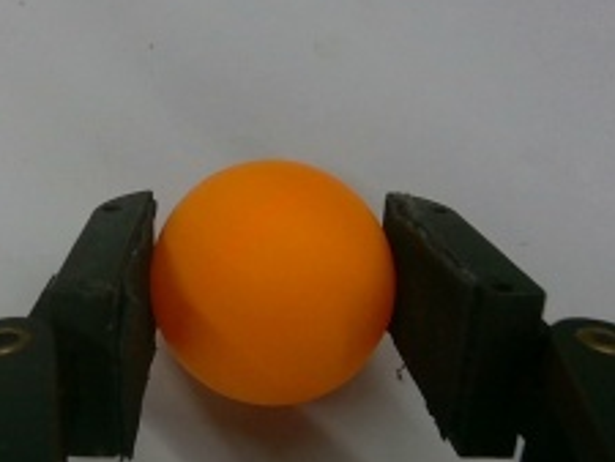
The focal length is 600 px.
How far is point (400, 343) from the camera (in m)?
0.089
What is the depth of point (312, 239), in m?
0.074
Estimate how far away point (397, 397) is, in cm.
11.4
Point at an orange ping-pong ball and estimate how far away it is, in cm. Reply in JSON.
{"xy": [271, 282], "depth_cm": 7.2}
